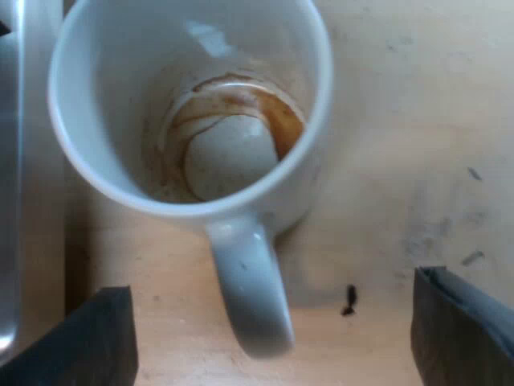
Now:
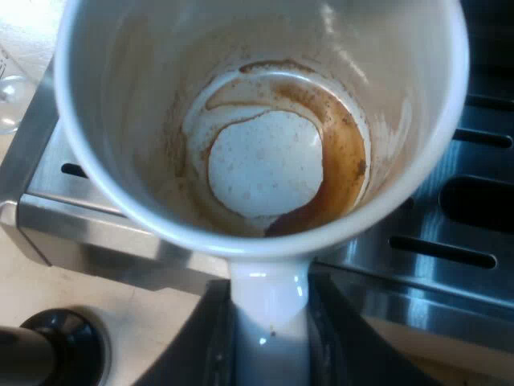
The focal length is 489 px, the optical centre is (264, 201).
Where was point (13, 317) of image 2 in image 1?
out of view
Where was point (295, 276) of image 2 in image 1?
moved
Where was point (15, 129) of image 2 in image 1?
out of view
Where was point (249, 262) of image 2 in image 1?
moved
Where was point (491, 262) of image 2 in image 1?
out of view
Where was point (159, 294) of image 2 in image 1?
out of view
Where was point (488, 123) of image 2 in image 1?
out of view
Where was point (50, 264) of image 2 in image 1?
out of view
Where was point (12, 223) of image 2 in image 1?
out of view
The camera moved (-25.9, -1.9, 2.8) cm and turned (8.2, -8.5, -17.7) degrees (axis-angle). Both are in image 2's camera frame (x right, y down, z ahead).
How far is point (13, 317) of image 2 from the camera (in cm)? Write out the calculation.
In image 1: out of view, so can't triangulate
Estimated depth ≈ 25.4 cm
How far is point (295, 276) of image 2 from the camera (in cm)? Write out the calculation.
In image 1: it moved, so can't triangulate
Estimated depth ≈ 10.3 cm
